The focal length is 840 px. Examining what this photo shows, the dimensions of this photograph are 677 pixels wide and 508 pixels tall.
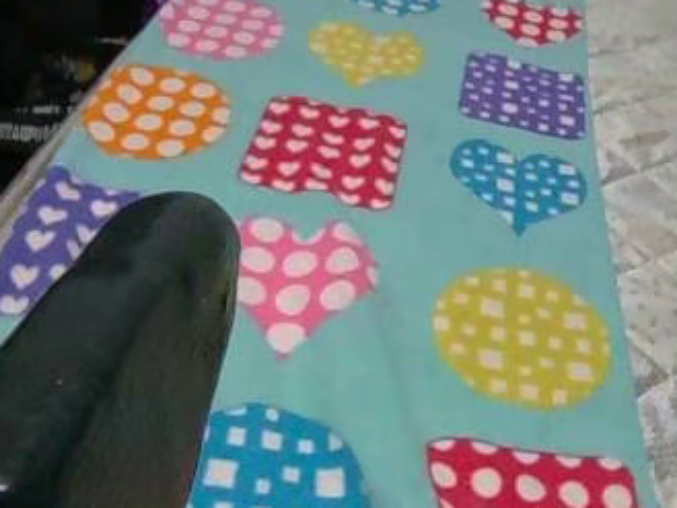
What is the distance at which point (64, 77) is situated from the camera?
1216 mm

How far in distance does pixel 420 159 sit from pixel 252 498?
35.2 centimetres

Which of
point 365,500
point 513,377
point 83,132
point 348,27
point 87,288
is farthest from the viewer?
point 348,27

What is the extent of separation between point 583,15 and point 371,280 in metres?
0.568

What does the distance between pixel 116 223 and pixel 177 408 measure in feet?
0.073

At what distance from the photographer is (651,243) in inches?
27.18

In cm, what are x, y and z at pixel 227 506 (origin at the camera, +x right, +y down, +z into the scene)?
(-5.8, 13.6, 47.2)

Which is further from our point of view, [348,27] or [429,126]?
[348,27]

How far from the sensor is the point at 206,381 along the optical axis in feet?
0.311

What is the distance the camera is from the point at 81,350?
0.070 meters

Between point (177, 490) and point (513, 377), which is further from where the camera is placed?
point (513, 377)

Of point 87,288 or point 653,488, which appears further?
point 653,488

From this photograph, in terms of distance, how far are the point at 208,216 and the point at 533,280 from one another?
0.561 meters

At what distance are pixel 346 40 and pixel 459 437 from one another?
1.586 ft

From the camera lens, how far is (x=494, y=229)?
2.208ft

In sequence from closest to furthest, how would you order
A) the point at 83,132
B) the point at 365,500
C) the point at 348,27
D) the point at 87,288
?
the point at 87,288, the point at 365,500, the point at 83,132, the point at 348,27

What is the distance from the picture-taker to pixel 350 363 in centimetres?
55.4

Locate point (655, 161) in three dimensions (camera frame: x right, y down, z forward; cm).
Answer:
(31.1, -9.0, 78.5)

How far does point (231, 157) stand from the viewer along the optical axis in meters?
0.696

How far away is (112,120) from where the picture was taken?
28.01 inches

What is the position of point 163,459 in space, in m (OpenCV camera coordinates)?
(-0.016, 0.019, 0.082)

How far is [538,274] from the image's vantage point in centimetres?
64.0

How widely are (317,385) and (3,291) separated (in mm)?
209
